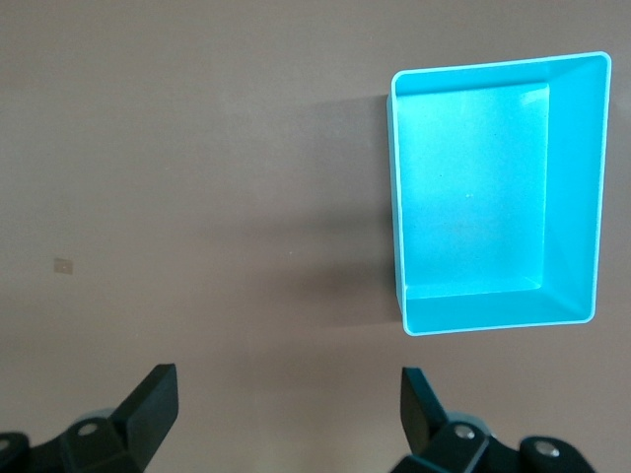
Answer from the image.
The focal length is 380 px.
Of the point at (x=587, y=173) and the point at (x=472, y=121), the point at (x=587, y=173) is higher.
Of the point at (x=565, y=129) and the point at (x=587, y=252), the point at (x=587, y=252) is higher.
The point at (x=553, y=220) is 0.02 m above the tabletop.
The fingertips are 0.41 m off the tabletop.
